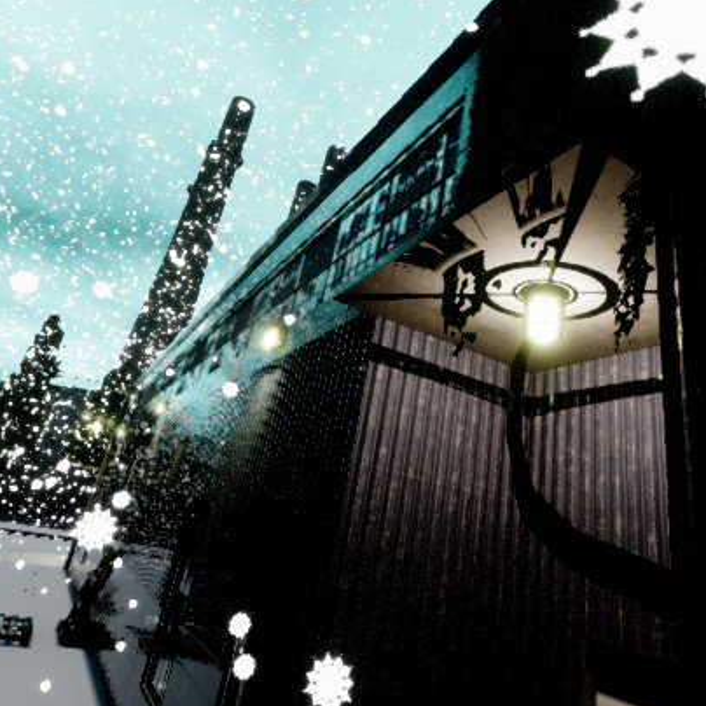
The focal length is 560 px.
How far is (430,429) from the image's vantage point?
5.50m

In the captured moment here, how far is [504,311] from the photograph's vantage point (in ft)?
15.8

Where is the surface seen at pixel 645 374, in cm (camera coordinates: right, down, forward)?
(260, 18, 492)

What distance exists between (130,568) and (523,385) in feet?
33.3

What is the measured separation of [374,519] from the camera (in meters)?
5.06

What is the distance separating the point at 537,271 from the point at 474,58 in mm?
2640

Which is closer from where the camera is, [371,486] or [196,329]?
[371,486]

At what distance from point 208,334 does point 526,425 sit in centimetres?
1022

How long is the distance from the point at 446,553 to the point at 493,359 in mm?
1973

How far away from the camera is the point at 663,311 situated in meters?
2.59

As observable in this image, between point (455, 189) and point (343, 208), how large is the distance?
3.10 m

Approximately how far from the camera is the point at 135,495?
15640 millimetres

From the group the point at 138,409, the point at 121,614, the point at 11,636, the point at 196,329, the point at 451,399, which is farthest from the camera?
the point at 138,409

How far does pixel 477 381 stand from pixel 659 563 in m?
2.20

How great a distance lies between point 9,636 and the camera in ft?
41.9

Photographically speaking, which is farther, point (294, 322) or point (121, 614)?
point (121, 614)

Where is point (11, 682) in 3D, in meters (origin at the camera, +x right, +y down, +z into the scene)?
(-5.76, 5.47, 10.62)

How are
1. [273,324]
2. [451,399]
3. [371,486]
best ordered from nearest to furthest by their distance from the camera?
[371,486] → [451,399] → [273,324]

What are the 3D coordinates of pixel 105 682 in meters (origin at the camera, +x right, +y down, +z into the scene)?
(-4.39, 5.79, 11.16)

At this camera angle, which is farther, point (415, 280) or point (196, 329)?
point (196, 329)

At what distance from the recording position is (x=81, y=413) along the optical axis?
214 ft

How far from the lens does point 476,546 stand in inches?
216

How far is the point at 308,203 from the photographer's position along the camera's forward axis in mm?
8769
